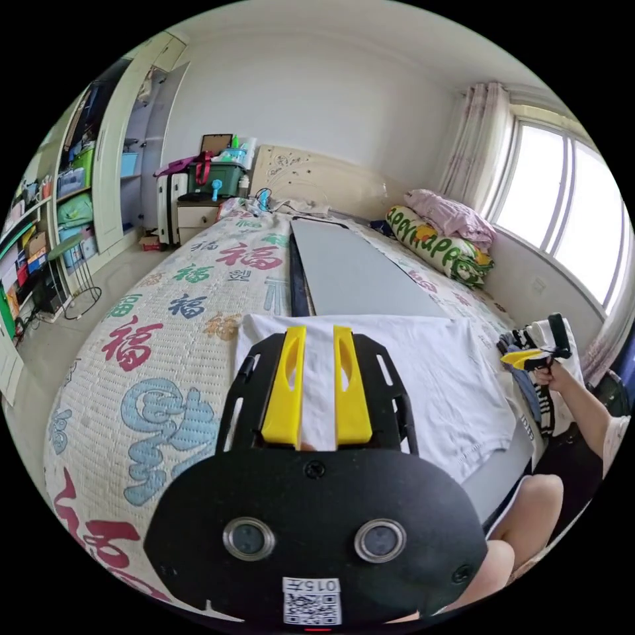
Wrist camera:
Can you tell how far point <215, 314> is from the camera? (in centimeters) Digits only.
47.8

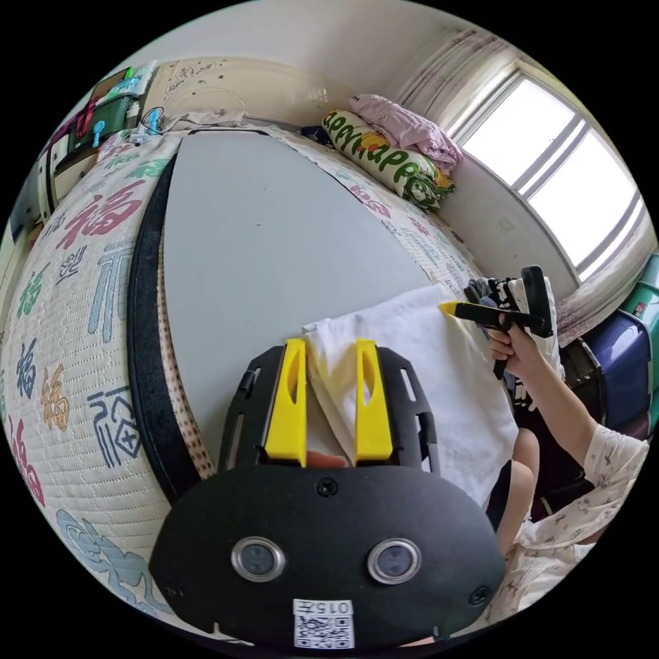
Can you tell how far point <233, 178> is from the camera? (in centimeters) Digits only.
43.3

